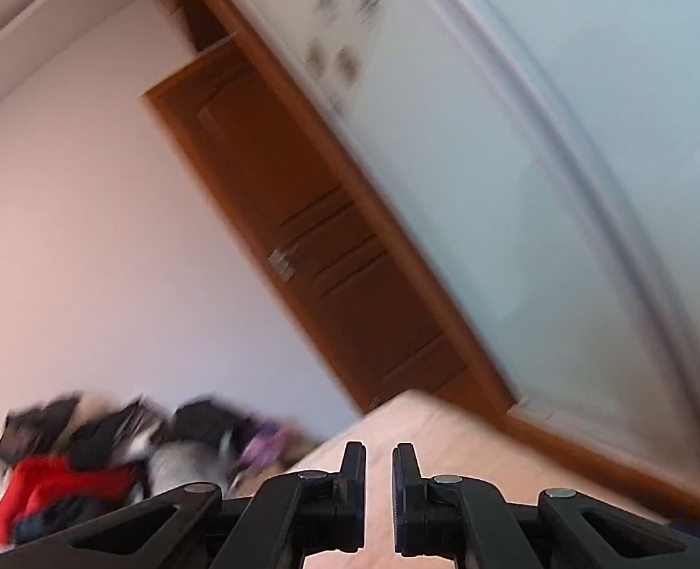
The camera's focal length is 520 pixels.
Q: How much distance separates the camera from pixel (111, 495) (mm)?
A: around 1768 mm
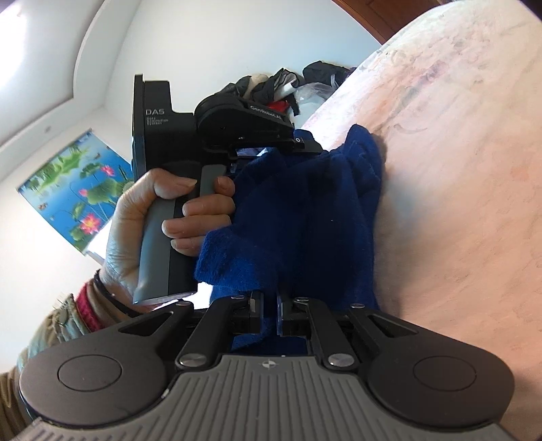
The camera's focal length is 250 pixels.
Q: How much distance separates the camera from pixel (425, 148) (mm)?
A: around 171 mm
